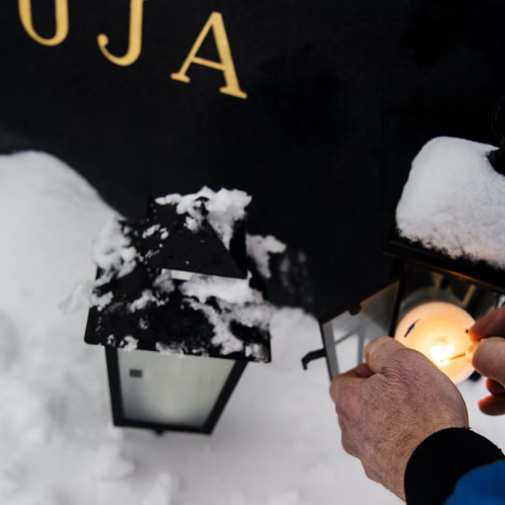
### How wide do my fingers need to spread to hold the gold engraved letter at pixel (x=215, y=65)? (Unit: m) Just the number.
0.060

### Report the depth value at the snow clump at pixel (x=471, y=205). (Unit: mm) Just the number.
486

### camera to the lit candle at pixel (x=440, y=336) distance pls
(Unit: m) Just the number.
0.518

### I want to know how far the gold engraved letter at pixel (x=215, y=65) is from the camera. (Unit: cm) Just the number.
65.0

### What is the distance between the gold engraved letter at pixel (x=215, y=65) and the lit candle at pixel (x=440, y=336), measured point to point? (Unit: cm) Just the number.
32.5

